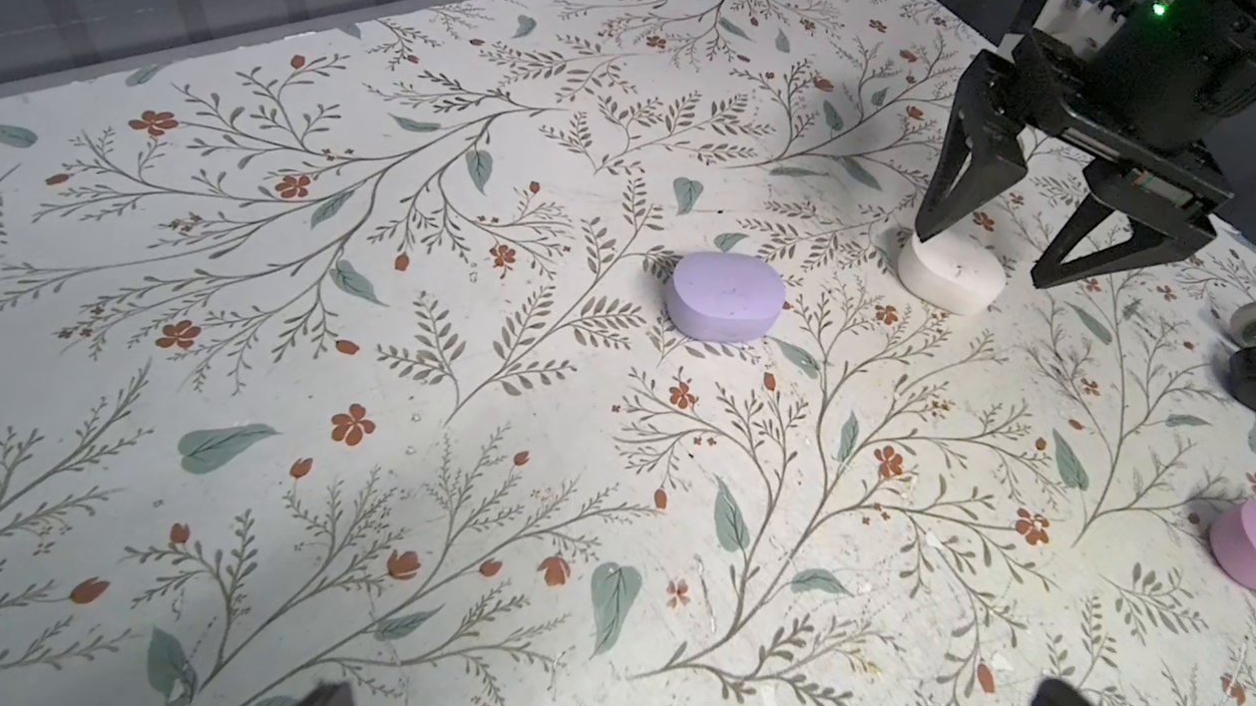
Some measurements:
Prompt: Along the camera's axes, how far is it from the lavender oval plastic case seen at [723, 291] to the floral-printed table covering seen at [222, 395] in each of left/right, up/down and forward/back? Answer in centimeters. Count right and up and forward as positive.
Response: [-20.7, -4.3, -6.0]

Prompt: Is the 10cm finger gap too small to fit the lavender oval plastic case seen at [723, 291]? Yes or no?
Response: No.

